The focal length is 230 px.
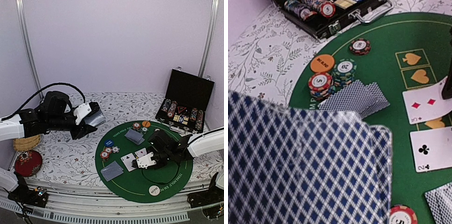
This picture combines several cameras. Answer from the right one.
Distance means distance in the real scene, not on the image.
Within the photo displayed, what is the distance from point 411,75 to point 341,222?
353mm

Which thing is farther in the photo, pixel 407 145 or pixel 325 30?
pixel 325 30

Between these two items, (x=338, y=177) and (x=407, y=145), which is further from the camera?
(x=407, y=145)

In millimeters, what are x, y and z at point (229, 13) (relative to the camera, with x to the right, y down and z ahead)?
(-307, -285, 549)

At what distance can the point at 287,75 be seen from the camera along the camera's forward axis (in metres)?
0.45

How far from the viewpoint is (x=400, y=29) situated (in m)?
0.45

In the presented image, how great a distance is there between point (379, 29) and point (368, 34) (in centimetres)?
3.0

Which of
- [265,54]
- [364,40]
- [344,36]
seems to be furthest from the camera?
[265,54]

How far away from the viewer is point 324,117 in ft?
0.22

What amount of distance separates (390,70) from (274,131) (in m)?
0.36

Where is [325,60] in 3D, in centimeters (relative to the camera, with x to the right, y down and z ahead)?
(-2.7, -10.1, 43.8)

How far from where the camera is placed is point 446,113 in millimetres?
322

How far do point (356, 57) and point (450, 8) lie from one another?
271 millimetres

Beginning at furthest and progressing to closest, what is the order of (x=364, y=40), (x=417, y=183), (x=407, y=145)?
(x=364, y=40)
(x=407, y=145)
(x=417, y=183)

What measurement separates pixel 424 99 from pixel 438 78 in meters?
0.05

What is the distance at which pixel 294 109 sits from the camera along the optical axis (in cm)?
6.2

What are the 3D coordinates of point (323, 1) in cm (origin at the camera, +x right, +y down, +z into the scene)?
(-3.6, -26.8, 50.3)

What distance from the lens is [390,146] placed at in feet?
0.25

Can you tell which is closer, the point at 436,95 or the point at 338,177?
the point at 338,177

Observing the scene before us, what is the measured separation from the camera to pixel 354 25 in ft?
1.61

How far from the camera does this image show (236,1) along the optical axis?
1.824 feet

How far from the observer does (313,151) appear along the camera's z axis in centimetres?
6.2

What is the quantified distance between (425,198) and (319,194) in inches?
10.09
